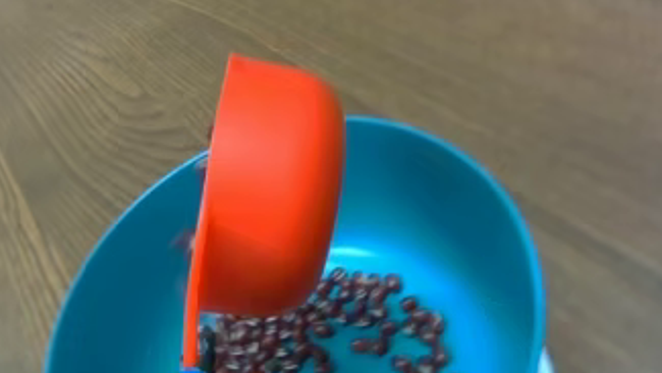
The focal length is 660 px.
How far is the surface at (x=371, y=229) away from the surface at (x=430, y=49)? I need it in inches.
7.6 inches.
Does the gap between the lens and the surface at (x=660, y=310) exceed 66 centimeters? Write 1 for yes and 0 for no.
0
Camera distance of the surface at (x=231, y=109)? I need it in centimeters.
13.4 centimeters.
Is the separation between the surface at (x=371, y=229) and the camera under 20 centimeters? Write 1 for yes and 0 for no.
0
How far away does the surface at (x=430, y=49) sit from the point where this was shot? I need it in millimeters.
438 millimeters.
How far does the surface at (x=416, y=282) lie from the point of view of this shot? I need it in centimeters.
27.4 centimeters.
